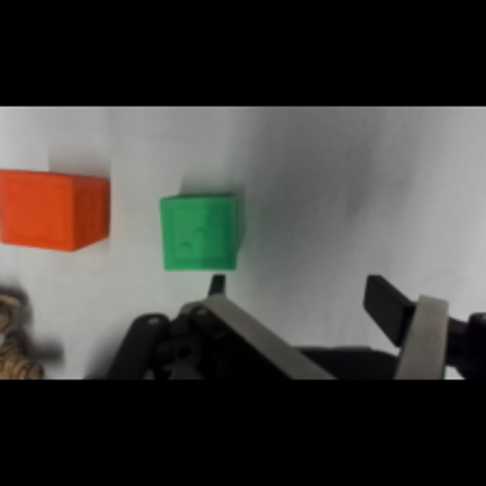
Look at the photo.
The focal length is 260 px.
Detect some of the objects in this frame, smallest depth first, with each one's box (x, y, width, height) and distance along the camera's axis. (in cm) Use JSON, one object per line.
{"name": "green cube", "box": [161, 195, 78, 76], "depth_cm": 18.4}
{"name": "orange cube", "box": [0, 171, 111, 81], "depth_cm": 18.5}
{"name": "brown woven figurine", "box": [0, 295, 43, 85], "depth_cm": 23.0}

